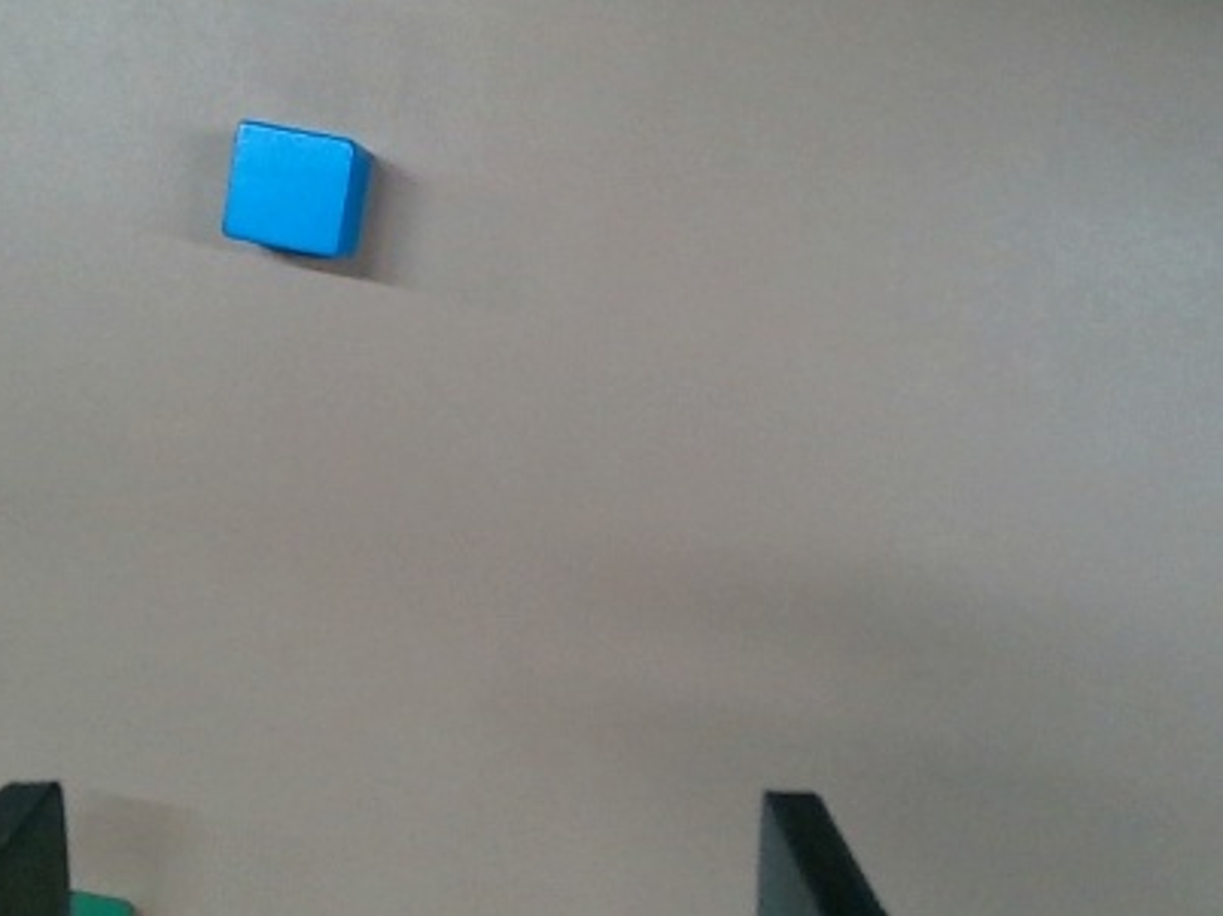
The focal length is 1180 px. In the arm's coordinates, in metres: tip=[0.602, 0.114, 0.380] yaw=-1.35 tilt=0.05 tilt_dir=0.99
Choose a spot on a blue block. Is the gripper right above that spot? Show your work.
Blue block: at (296, 196)
Spot straight below the gripper: (504, 457)
Error right in the picture ≈ -0.084 m
Error up in the picture ≈ 0.116 m
Picture right, in the arm's axes = (cos(yaw), sin(yaw)) = (cos(-1.35), sin(-1.35)) = (0.219, -0.976)
Picture up, in the arm's axes = (-sin(yaw), cos(yaw)) = (0.976, 0.219)
Move = error right * picture right + error up * picture up = -0.084 * (0.219, -0.976) + 0.116 * (0.976, 0.219) = (0.095, 0.107) m
New position = tip + move = (0.602, 0.114) + (0.095, 0.107) = (0.697, 0.221) m
Distance to move = sqrt(0.095^2 + 0.107^2) = 0.143 m
Lined up (within 0.02 m)? 0.143 >= 0.02, so no
